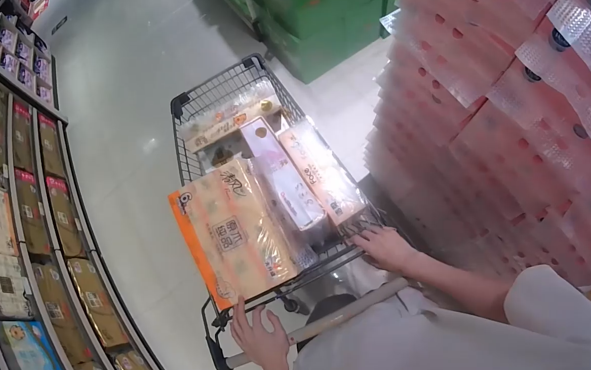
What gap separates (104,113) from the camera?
2.051 meters

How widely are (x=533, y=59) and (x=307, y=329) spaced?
2.000 ft

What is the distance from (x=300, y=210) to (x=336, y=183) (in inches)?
4.31

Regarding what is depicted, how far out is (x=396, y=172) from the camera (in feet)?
3.479

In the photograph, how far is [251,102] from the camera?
2.833 feet

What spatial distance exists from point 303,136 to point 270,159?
4.03 inches

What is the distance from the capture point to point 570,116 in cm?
32.8

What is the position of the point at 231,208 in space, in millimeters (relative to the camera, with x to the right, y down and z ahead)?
(-139, 52, 663)

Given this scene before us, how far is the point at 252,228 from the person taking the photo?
653 millimetres

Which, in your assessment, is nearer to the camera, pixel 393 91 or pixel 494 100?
pixel 494 100

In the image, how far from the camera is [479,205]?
725 millimetres

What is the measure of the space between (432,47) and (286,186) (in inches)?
18.03

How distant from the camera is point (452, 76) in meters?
0.476

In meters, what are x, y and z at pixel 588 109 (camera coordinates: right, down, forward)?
(0.364, -0.086, 0.251)

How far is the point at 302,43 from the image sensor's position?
58.59 inches

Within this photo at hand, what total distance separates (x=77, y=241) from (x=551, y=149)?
2118mm

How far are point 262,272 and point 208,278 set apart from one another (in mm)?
126

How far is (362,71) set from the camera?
1672 millimetres

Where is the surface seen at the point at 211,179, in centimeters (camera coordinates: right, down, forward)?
(-18.5, -1.0, 67.1)
